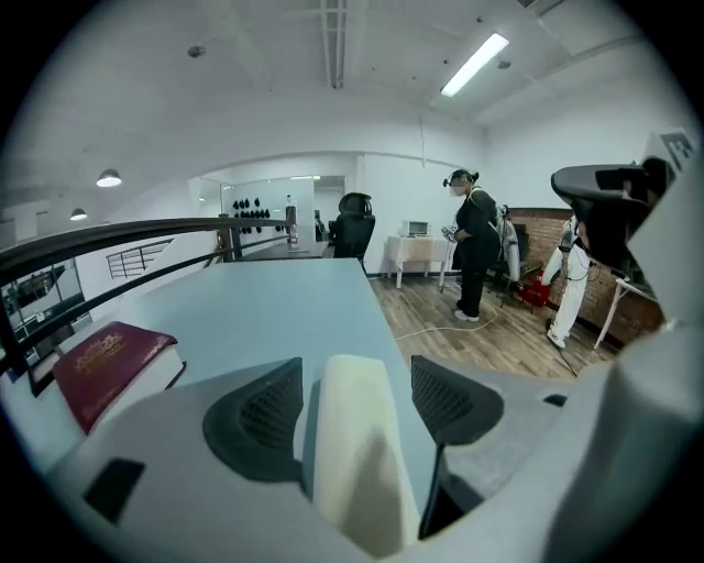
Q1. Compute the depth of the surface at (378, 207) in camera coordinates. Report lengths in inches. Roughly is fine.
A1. 98 inches

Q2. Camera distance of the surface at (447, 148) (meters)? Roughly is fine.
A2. 2.17 meters

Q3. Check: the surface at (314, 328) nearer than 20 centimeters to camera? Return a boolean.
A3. False

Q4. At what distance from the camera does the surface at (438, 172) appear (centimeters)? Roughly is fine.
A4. 234 centimeters

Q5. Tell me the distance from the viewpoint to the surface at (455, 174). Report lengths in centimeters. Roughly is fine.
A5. 120 centimeters

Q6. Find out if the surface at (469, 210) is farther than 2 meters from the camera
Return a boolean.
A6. False

